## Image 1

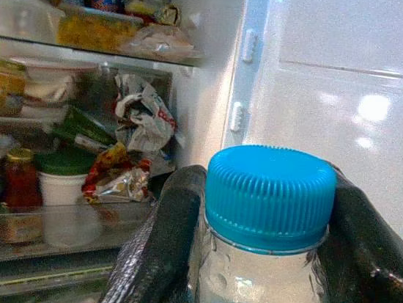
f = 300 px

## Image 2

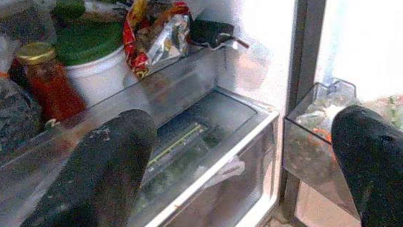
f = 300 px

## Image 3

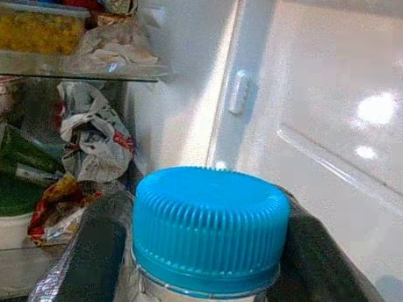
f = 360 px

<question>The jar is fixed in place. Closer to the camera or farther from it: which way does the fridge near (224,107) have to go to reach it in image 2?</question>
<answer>closer</answer>
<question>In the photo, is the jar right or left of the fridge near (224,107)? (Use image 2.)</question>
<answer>left</answer>
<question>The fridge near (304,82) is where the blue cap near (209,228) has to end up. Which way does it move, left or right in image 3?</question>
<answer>right</answer>
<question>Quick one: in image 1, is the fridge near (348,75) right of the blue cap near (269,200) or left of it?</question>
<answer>right</answer>
